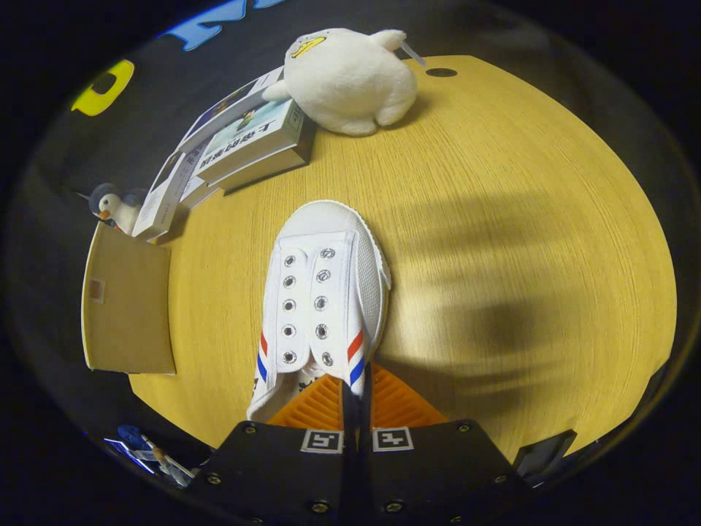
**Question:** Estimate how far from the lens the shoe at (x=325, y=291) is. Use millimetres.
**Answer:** 131 mm

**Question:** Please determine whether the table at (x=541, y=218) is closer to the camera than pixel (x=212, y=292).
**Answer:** Yes

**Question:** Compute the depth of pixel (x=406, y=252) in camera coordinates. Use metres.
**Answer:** 0.193 m

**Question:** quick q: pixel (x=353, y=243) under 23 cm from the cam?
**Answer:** Yes

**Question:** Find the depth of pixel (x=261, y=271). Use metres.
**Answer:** 0.256 m

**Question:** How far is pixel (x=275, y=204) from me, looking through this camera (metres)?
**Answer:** 0.278 m

